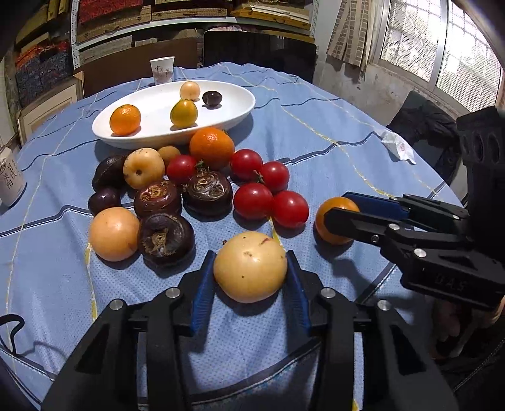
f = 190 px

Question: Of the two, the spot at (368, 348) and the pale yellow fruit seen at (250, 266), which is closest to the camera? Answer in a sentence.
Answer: Of the spot at (368, 348) and the pale yellow fruit seen at (250, 266), the lower depth value goes to the spot at (368, 348).

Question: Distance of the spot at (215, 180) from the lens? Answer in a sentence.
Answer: Seen from the camera, the spot at (215, 180) lies at a depth of 15.3 cm.

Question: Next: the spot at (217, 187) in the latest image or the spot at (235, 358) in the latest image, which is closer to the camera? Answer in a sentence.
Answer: From the camera's viewpoint, the closer of the spot at (217, 187) in the latest image and the spot at (235, 358) in the latest image is the spot at (235, 358) in the latest image.

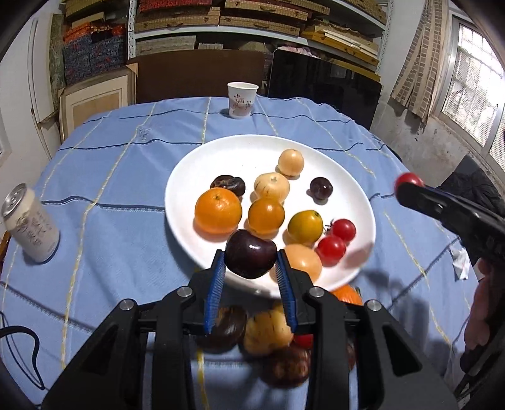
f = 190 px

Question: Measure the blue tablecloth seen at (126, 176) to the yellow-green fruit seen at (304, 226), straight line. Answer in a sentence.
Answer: The straight-line distance between the blue tablecloth seen at (126, 176) and the yellow-green fruit seen at (304, 226) is 26.2 cm.

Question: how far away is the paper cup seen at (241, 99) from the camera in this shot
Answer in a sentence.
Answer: The paper cup seen at (241, 99) has a depth from the camera of 39.1 cm.

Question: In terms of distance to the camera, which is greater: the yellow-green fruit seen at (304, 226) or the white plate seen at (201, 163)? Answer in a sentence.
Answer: Between the yellow-green fruit seen at (304, 226) and the white plate seen at (201, 163), the more distant from the lens is the white plate.

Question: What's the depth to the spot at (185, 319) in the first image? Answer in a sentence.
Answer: The depth of the spot at (185, 319) in the first image is 6.5 cm.

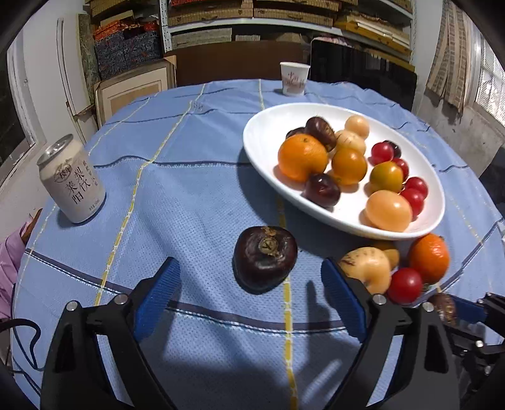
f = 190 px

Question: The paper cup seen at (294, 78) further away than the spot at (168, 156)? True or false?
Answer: true

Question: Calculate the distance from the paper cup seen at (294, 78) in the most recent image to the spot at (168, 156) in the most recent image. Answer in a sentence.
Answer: The paper cup seen at (294, 78) in the most recent image and the spot at (168, 156) in the most recent image are 33.5 cm apart.

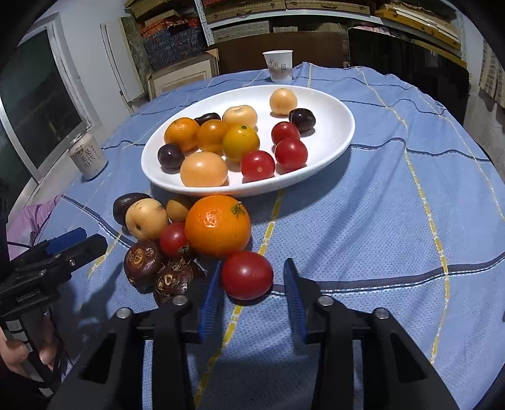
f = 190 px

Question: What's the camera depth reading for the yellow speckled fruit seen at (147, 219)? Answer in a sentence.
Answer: The distance from the camera to the yellow speckled fruit seen at (147, 219) is 13.9 cm.

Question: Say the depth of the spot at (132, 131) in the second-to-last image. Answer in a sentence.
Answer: The camera's distance to the spot at (132, 131) in the second-to-last image comes out to 29.4 cm.

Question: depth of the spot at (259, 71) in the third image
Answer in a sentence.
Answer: Measured from the camera, the spot at (259, 71) in the third image is 101.4 cm away.

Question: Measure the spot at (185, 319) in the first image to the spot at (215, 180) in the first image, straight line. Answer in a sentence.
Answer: The Euclidean distance from the spot at (185, 319) in the first image to the spot at (215, 180) in the first image measures 11.0 cm.

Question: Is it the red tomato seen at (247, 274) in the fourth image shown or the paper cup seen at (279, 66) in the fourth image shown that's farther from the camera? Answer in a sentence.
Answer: Of the two, the red tomato seen at (247, 274) in the fourth image shown and the paper cup seen at (279, 66) in the fourth image shown, the farther is the paper cup.

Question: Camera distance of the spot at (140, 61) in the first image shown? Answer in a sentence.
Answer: The spot at (140, 61) in the first image shown is at a depth of 84.8 cm.

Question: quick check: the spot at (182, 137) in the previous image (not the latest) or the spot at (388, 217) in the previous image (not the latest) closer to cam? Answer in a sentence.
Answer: Looking at the spot at (182, 137) in the previous image (not the latest) and the spot at (388, 217) in the previous image (not the latest), the camera sits closer to the spot at (388, 217) in the previous image (not the latest).

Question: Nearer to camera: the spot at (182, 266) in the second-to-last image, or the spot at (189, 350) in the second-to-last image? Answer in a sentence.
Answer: In the depth comparison of the spot at (182, 266) in the second-to-last image and the spot at (189, 350) in the second-to-last image, the closer one is the spot at (189, 350) in the second-to-last image.

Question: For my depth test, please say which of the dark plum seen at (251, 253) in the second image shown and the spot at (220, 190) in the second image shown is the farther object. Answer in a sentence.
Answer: Of the dark plum seen at (251, 253) in the second image shown and the spot at (220, 190) in the second image shown, the more distant from the viewpoint is the spot at (220, 190) in the second image shown.

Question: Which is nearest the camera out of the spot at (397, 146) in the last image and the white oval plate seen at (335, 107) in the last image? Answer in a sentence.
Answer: Looking at the spot at (397, 146) in the last image and the white oval plate seen at (335, 107) in the last image, what sits nearer the lens is the spot at (397, 146) in the last image.

